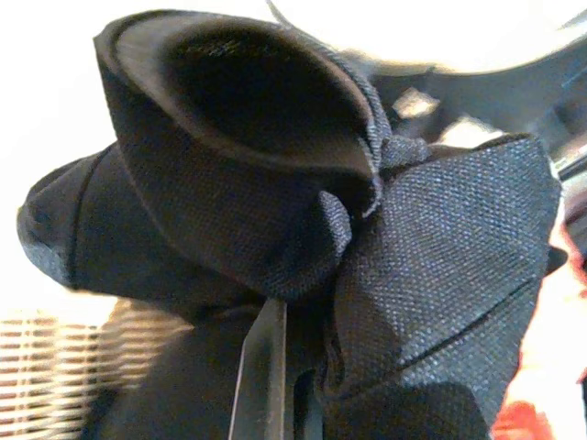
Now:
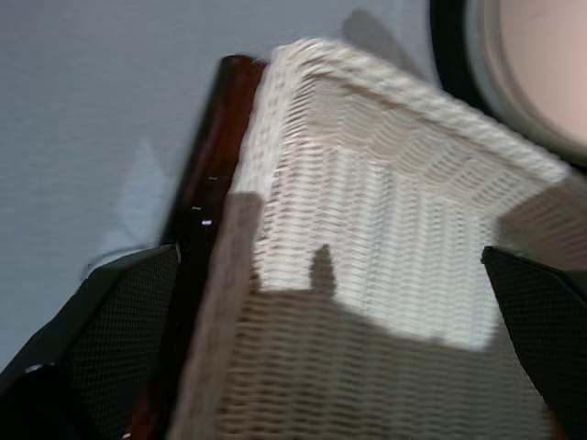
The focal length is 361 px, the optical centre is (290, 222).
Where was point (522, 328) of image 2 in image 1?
on the gripper
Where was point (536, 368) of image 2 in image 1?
on the gripper
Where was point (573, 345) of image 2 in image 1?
on the gripper
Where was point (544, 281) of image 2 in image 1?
on the gripper
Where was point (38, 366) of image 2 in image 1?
on the gripper
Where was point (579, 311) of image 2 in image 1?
on the gripper
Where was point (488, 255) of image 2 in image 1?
on the gripper
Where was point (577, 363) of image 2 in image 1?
on the gripper
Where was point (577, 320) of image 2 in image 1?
on the gripper
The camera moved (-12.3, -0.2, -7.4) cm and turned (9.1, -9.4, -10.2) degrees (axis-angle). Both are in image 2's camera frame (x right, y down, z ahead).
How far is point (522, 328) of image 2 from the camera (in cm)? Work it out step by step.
In image 1: it moves with the camera, so can't triangulate
Depth ≈ 9.2 cm
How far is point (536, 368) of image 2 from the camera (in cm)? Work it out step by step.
In image 1: it moves with the camera, so can't triangulate
Depth ≈ 8.8 cm
